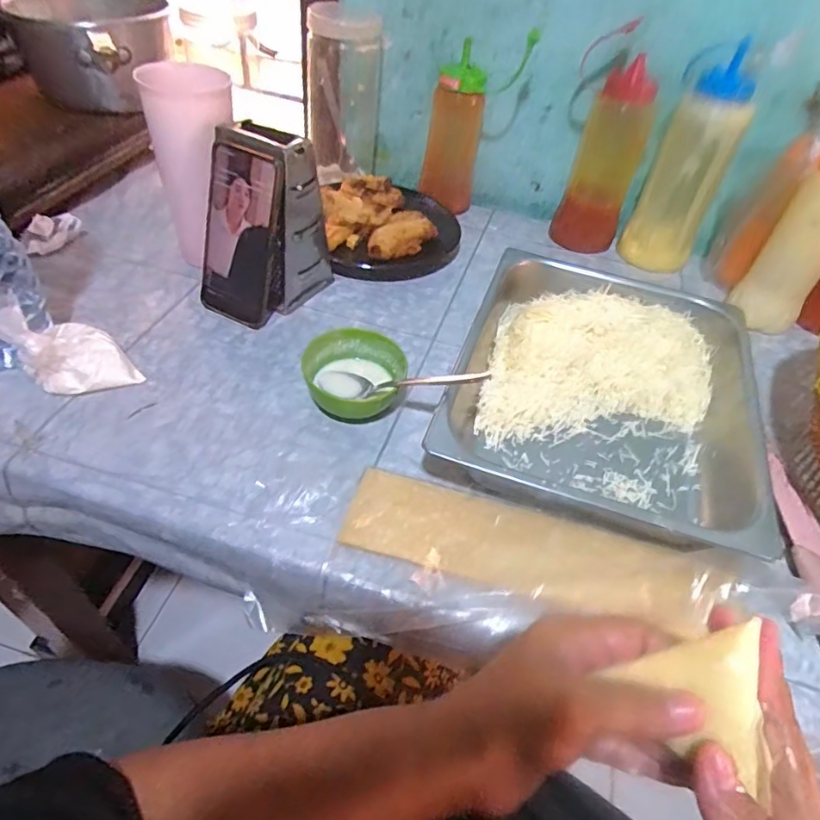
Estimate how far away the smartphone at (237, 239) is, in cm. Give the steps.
Edge pixels: (248, 147), (235, 321)
True span across the line of sight ≈ 17.4 cm
Span in pixels = √((248 - 235)² + (321 - 147)²) = 174 px
Focal length ≈ 550 px
Distance = focal length · true span / span in pixels = 550 · 17.4 / 174 = 55.0 cm
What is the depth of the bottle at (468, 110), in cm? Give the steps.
Edge pixels: (533, 27), (454, 214)
True span across the line of sight ≈ 27.0 cm
Span in pixels = √((533 - 454)² + (214 - 27)²) = 203 px
Distance = focal length · true span / span in pixels = 550 · 27.0 / 203 = 73.2 cm
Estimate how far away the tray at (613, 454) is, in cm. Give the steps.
Edge pixels: (422, 440), (782, 538)
True span across the line of sight ≈ 34.6 cm
Span in pixels = √((782 - 422)² + (538 - 440)²) = 373 px
Distance = focal length · true span / span in pixels = 550 · 34.6 / 373 = 51.0 cm
